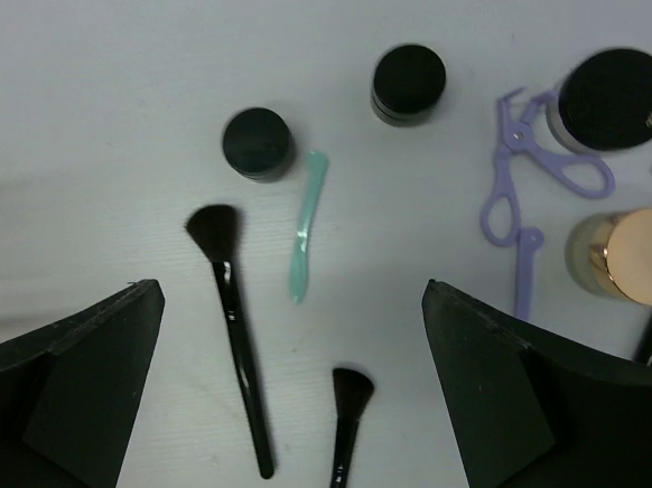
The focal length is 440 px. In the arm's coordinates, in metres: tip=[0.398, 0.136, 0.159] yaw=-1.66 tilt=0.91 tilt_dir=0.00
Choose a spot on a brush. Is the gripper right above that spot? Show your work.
Brush: pixel (212, 227)
Where the gripper would land: (320, 270)
Offset right in the picture ≈ -0.075 m
Offset up in the picture ≈ 0.029 m
Picture right, in the arm's axes = (cos(yaw), sin(yaw)) = (cos(-1.66), sin(-1.66)) = (-0.089, -0.996)
Picture up, in the arm's axes = (-sin(yaw), cos(yaw)) = (0.996, -0.089)
Move = offset right × picture right + offset up × picture up = -0.075 × (-0.089, -0.996) + 0.029 × (0.996, -0.089) = (0.036, 0.072) m
Target = tip + move = (0.398, 0.136) + (0.036, 0.072) = (0.434, 0.208) m
Distance to move = √(0.036² + 0.072²) = 0.080 m
Lined up (within 0.02 m)? 0.080 ≥ 0.02, so no
